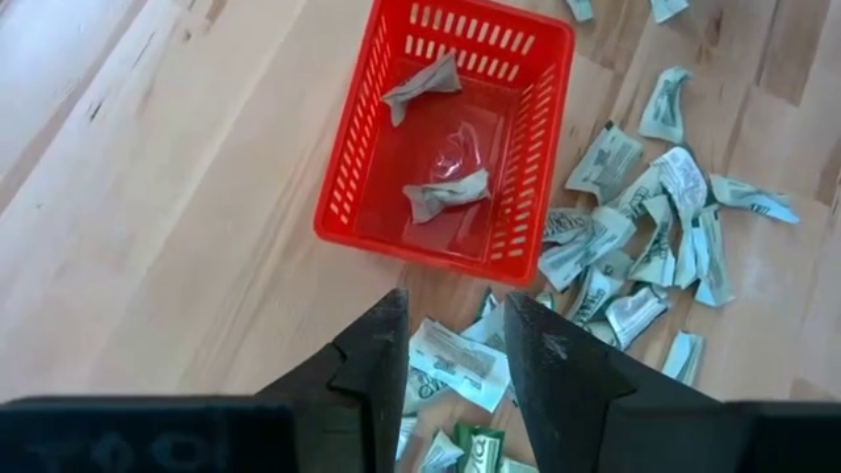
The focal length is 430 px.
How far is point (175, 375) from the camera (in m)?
0.24
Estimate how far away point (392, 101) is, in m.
0.27
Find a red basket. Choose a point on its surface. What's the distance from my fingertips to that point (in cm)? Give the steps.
Where the fingertips would meet: pixel (463, 315), depth ≈ 11.0 cm
Red basket: pixel (509, 44), depth ≈ 26.0 cm
Forward = object depth − fingertip depth = 26.0 − 11.0 = 15.0 cm
Right of the fingertips ≈ 4.2 cm
Down from the fingertips ≈ -14.0 cm
Total distance = √(forward² + right² + down²) = √(15.0² + 4.2² + (-14.0)²) = 20.9 cm
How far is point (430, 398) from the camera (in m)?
0.25
